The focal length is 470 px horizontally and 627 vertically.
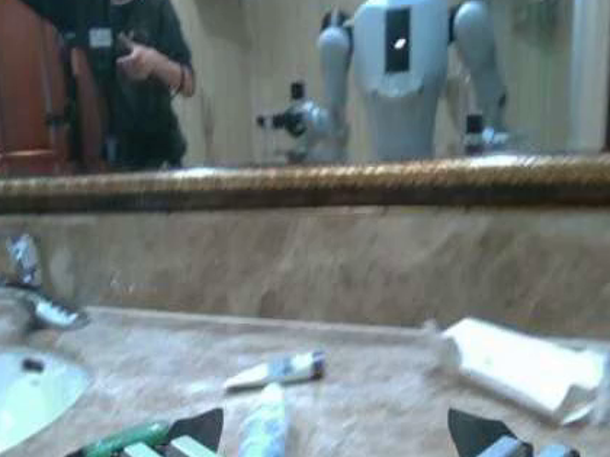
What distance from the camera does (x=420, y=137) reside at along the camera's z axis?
1439mm

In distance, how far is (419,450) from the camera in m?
0.42

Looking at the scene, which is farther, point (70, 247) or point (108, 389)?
point (70, 247)

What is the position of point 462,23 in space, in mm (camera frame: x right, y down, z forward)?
(449, -435, 1363)

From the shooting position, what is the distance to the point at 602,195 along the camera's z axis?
1.821ft

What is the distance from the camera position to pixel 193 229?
745 millimetres

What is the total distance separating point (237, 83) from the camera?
315.0cm

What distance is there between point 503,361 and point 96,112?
1.67 metres

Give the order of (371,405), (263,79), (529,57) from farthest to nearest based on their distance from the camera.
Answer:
(263,79) → (529,57) → (371,405)

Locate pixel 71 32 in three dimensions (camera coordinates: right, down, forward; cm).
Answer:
(-82.3, -51.8, 171.3)

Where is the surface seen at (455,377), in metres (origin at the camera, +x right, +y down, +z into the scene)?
(0.172, 0.128, 0.529)

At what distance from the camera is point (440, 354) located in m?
0.53

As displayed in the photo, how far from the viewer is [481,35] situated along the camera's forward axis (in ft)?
4.47

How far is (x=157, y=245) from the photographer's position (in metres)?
0.77

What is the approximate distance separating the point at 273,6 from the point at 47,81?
145.9 centimetres

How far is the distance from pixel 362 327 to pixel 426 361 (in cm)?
12.6

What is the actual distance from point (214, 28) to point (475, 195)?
254.6 centimetres

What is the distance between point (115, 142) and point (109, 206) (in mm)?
1036

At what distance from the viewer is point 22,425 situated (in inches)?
19.93

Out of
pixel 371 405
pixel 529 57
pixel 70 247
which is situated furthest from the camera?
pixel 529 57

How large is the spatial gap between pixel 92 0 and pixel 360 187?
1585 mm

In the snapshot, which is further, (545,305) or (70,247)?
(70,247)
